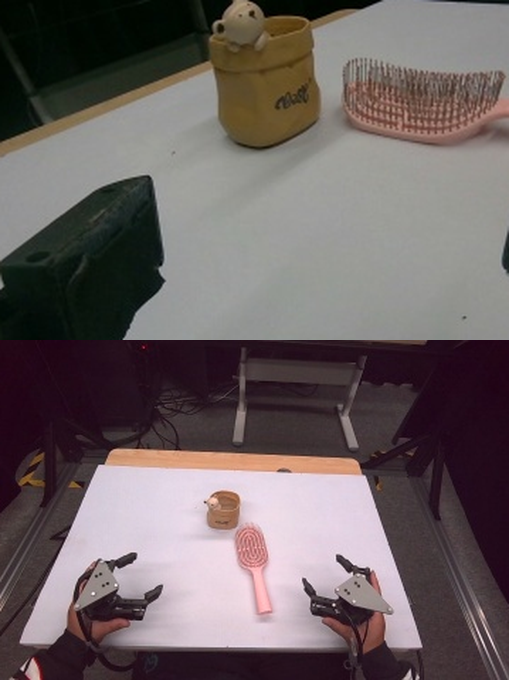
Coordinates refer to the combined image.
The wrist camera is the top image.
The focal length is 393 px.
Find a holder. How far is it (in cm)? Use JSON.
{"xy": [267, 80], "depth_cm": 27.4}
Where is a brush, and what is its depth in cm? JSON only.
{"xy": [427, 101], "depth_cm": 29.1}
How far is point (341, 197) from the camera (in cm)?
24.6
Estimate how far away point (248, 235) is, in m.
0.227
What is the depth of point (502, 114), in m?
0.270
